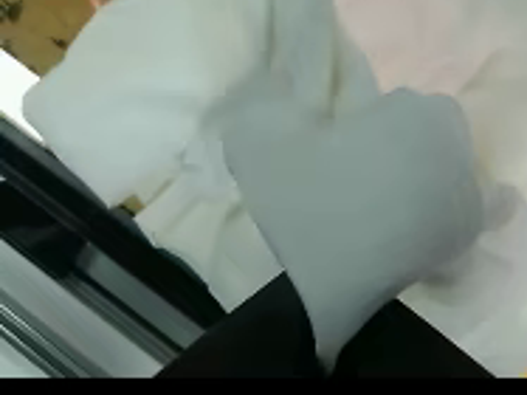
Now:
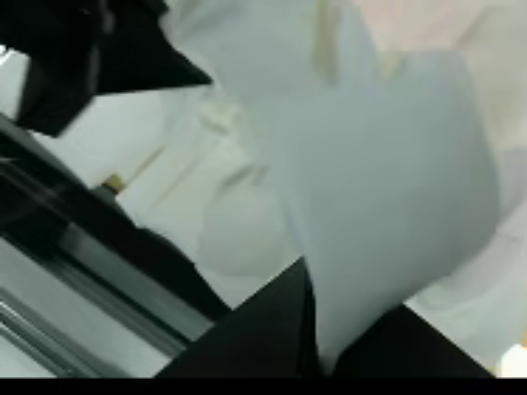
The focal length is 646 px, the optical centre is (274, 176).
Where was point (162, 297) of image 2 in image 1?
[172, 317]
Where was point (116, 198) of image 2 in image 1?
[135, 220]
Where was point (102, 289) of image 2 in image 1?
[114, 307]
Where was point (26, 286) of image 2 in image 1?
[40, 301]
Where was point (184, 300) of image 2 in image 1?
[193, 320]
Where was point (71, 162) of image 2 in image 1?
[92, 182]
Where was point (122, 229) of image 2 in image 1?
[137, 249]
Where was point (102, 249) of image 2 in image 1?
[116, 268]
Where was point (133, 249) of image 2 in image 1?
[147, 269]
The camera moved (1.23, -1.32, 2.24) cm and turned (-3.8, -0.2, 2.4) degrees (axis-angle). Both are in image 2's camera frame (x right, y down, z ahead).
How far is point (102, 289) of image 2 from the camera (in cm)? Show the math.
In image 1: (114, 307)
Lens distortion: small
Corrected for the turn = (114, 307) rotated by (3.8, 0.2, -2.4) degrees = (123, 269)
Parallax in x = 123 − 102 = 21 px
Pixels from centre = 123 − 274 = -151 px
Depth = (focal length × move right − pixels from centre × move ahead) ÷ parallax = (646 × 1.23 − (-151) × 2.24) ÷ 21 = (794.58 − (-338.24)) ÷ 21 = 1132.82 ÷ 21 = 53.9 cm
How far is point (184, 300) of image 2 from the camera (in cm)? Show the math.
In image 1: (193, 320)
Lens distortion: small
Corrected for the turn = (193, 320) rotated by (3.8, 0.2, -2.4) degrees = (201, 279)
Parallax in y = 279 − 300 = -21 px
Pixels from centre = 279 − 176 = 103 px
Depth = (focal length × move down − pixels from centre × move ahead) ÷ parallax = (646 × (-1.32) − 103 × 2.24) ÷ (-21) = (-852.72 − 230.72) ÷ (-21) = -1083.44 ÷ (-21) = 51.6 cm
